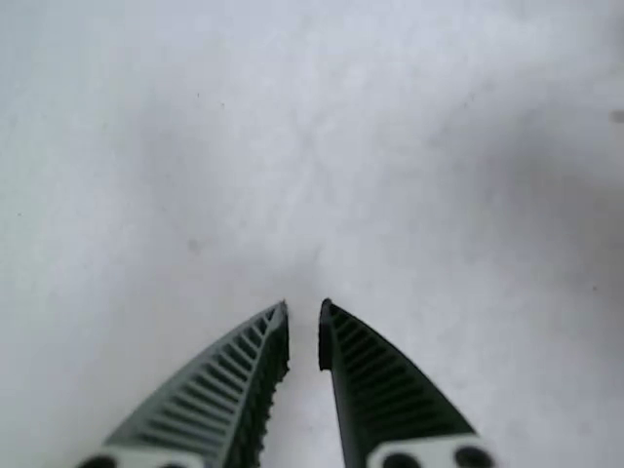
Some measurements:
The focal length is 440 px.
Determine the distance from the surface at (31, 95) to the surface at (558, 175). 0.235 m.
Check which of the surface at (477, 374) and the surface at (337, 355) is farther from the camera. The surface at (477, 374).
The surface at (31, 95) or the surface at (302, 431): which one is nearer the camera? The surface at (302, 431).
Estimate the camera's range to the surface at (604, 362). 0.134 m.
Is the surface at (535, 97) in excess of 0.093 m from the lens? Yes.
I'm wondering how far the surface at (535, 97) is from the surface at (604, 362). 0.091 m.
